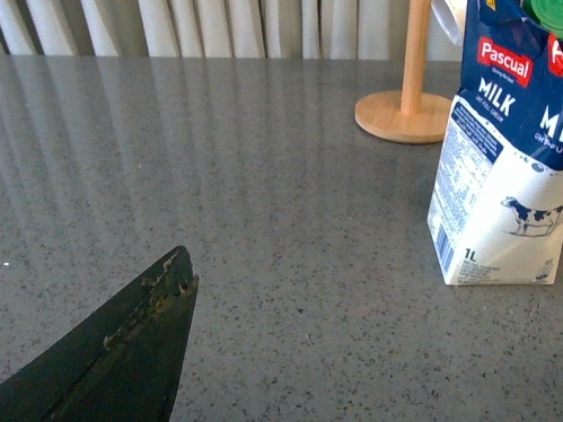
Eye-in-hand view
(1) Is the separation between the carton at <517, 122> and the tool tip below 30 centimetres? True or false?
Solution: True.
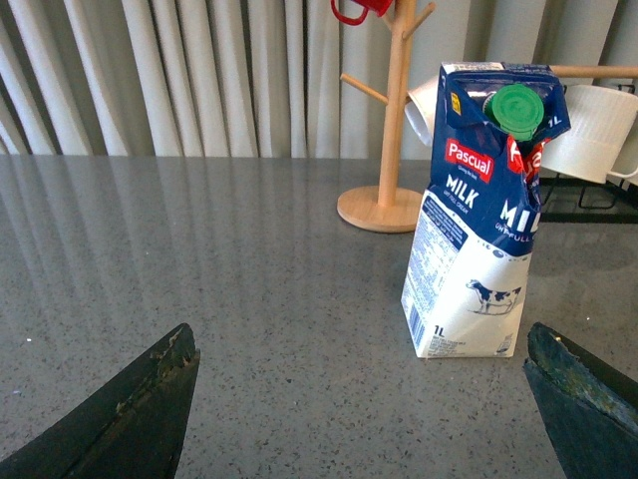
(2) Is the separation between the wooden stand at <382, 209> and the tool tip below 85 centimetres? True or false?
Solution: True.
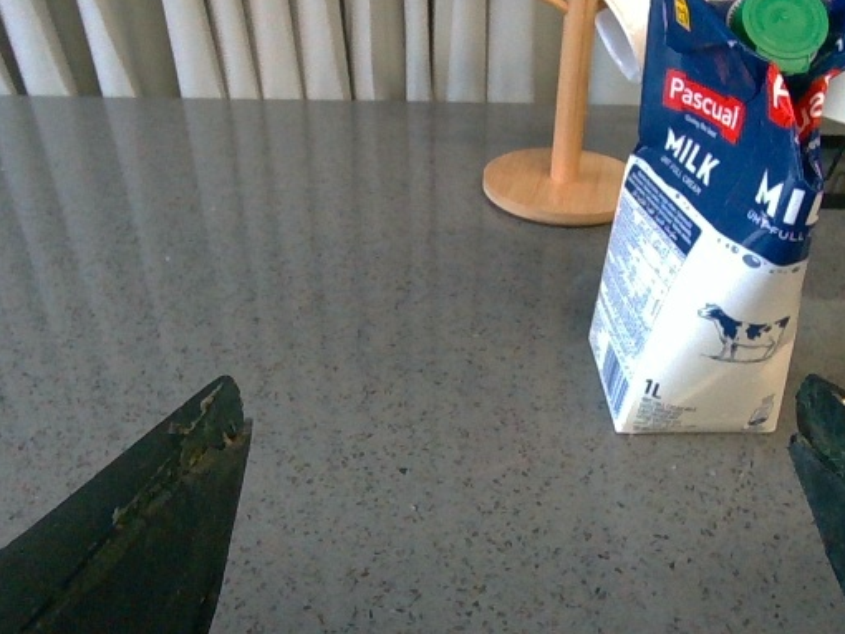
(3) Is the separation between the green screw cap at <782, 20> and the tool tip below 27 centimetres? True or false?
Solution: True.
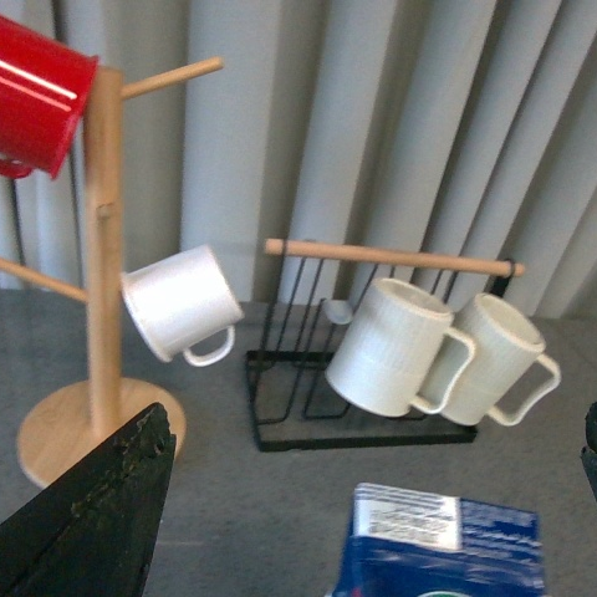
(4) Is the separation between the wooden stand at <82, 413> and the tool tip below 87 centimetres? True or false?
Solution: True.
